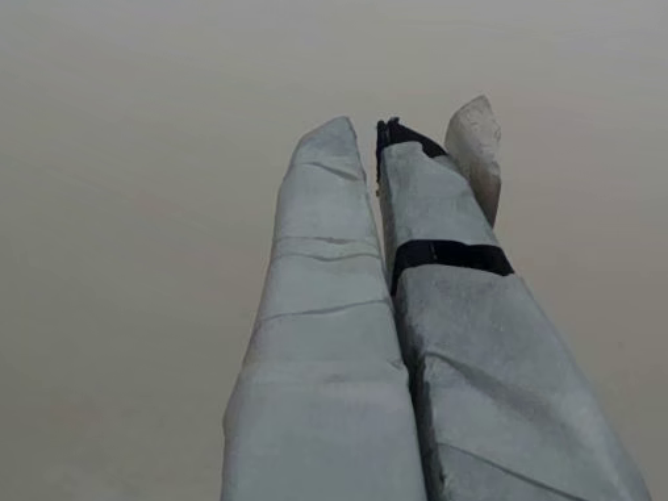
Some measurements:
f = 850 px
(1) which of point 91,268 and point 359,92 does the camera see from farther away
Solution: point 359,92
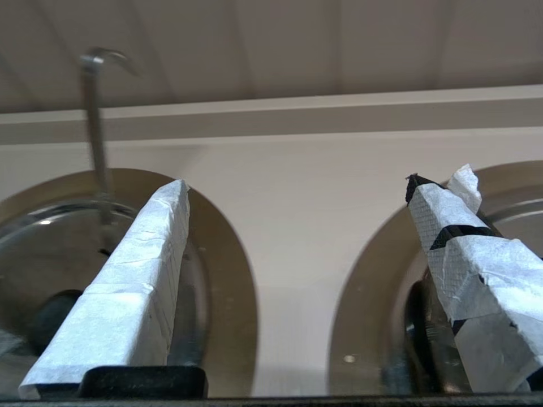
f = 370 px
(2) which of point 483,242 and point 366,228 does the camera see from farther away
Solution: point 366,228
